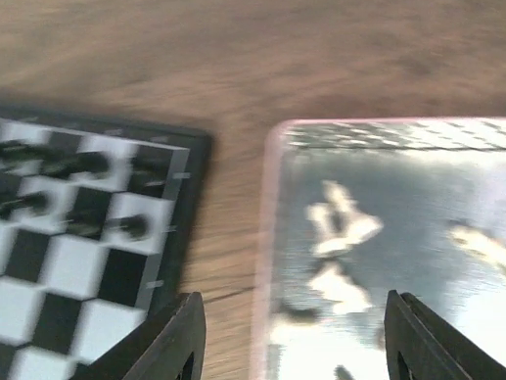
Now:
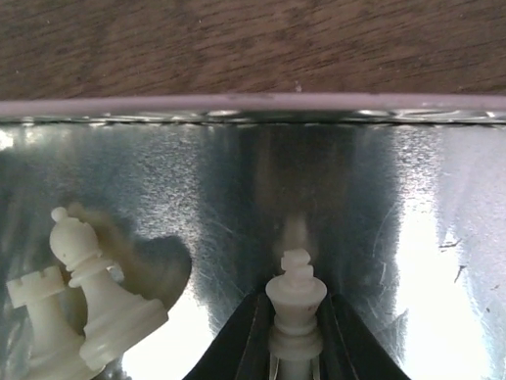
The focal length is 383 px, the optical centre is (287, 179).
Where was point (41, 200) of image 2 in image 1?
[314, 181]
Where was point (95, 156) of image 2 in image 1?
[340, 163]
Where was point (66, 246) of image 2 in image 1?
[336, 193]
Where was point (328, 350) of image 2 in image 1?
on the gripper
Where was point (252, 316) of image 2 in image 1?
on the gripper
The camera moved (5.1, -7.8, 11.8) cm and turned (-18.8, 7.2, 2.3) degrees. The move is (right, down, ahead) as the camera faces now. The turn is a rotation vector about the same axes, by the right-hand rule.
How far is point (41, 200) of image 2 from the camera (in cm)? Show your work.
In image 1: (314, 181)
Lens distortion: small
Without the rotation = (314, 181) rotated by (18.8, -7.2, -2.3) degrees = (263, 51)
Disparity in x = 263 − 41 = 222 px
Pixels from centre = 263 − 287 = -24 px
Depth = (focal length × move right − pixels from centre × move ahead) / disparity = (383 × 5.1 − (-24) × 11.8) / 222 = (1953.3 − (-283.2)) / 222 = 2236.5 / 222 = 10.1 cm
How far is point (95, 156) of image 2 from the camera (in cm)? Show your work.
In image 1: (340, 163)
Lens distortion: small
Without the rotation = (340, 163) rotated by (18.8, -7.2, -2.3) degrees = (290, 30)
Disparity in x = 290 − 95 = 195 px
Pixels from centre = 290 − 287 = 3 px
Depth = (focal length × move right − pixels from centre × move ahead) / disparity = (383 × 5.1 − 3 × 11.8) / 195 = (1953.3 − 35.4) / 195 = 1917.9 / 195 = 9.8 cm
